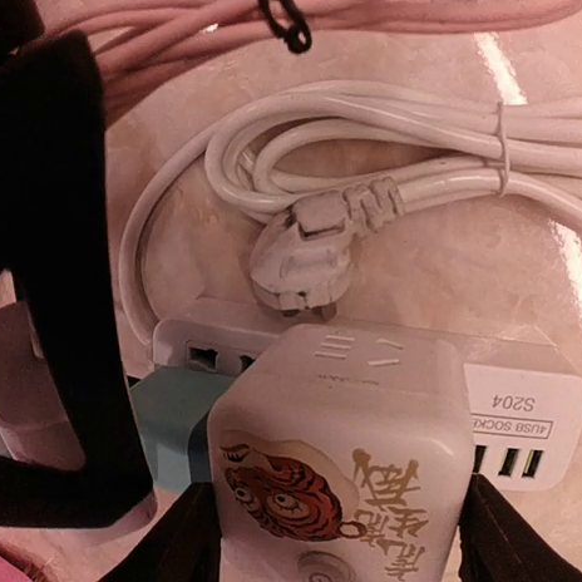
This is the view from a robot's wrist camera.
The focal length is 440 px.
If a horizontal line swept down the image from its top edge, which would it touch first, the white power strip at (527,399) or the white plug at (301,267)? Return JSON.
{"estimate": "the white plug"}
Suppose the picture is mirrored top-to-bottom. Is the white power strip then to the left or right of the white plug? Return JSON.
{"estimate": "right"}
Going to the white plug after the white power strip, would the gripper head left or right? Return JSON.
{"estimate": "left"}
